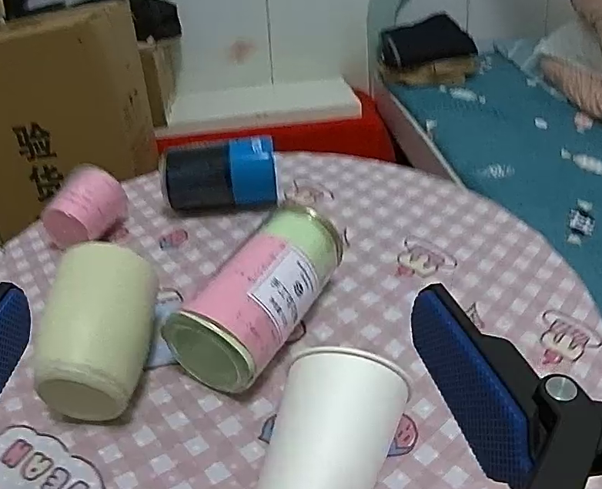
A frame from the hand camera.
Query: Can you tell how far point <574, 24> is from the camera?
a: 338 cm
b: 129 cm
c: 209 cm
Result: b
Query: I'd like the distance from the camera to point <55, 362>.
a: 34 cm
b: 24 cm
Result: b
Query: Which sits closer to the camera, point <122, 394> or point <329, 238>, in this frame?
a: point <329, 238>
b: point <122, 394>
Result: b
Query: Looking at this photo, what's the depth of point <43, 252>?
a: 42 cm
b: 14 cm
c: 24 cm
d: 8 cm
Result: a
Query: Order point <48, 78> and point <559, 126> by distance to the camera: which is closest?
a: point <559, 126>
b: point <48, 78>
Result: b
